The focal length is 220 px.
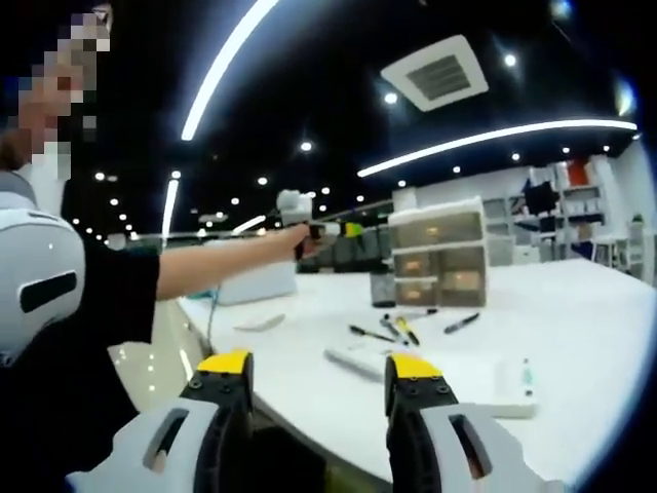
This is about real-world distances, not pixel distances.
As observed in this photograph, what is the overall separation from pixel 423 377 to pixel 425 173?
5591 mm

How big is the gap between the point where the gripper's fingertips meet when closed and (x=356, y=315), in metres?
0.395

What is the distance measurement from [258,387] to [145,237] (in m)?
6.636

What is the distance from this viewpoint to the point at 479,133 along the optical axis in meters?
2.567

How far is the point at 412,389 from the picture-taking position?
0.235 feet

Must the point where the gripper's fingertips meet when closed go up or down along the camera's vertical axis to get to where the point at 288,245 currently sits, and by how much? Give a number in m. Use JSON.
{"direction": "up", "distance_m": 0.073}

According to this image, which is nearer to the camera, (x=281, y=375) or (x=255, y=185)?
(x=281, y=375)

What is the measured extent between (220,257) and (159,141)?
339.3 cm

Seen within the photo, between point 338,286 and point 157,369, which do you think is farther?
point 157,369

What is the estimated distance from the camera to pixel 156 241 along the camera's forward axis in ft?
15.882

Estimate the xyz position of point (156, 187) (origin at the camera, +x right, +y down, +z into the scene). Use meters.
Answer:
(-3.643, -1.468, 3.585)

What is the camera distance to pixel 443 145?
293.9cm

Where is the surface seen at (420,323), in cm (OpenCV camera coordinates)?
(19.0, 13.4, 38.0)

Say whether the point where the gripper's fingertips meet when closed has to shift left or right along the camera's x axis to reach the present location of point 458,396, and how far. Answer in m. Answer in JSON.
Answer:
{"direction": "right", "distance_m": 0.106}

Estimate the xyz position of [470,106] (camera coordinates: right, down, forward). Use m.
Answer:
(2.098, -2.101, 2.003)

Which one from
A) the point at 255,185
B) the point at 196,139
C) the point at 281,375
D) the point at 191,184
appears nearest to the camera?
the point at 281,375

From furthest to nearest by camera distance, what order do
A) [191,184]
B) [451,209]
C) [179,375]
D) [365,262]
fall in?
1. [365,262]
2. [191,184]
3. [179,375]
4. [451,209]

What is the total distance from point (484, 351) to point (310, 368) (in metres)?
0.239

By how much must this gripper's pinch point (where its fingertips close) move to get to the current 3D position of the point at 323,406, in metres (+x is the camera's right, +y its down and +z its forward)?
(-0.010, 0.096, 0.051)

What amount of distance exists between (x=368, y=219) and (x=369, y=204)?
408 mm

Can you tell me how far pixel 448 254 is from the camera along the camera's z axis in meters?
0.407

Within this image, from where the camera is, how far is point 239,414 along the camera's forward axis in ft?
0.201

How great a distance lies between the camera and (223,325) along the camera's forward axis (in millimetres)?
503

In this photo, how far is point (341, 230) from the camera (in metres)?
0.478

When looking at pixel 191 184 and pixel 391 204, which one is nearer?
pixel 191 184

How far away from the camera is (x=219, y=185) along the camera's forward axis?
433.0 centimetres

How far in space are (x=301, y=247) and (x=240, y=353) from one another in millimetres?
390
